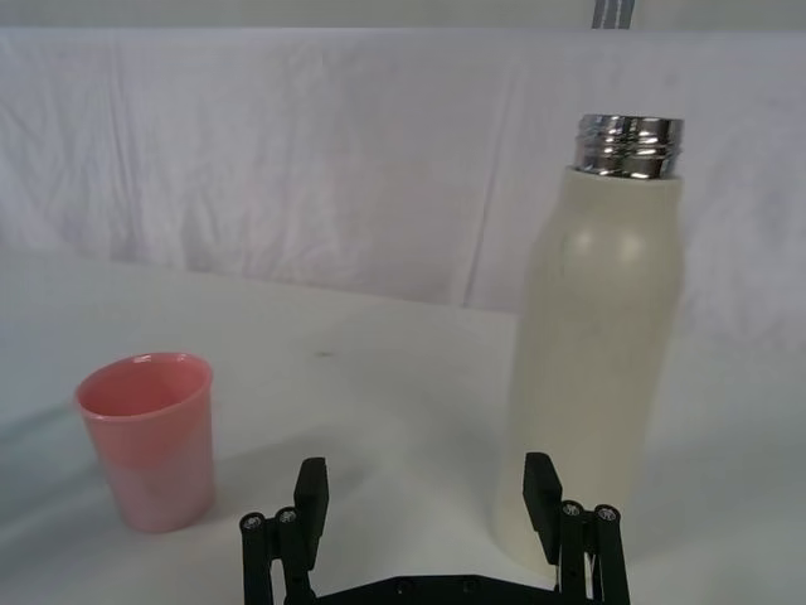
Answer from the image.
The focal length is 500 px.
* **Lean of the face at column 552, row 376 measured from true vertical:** 0°
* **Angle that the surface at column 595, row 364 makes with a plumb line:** 0°
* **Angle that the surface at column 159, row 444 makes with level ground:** 82°
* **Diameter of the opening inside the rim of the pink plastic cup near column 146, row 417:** 6.0 cm
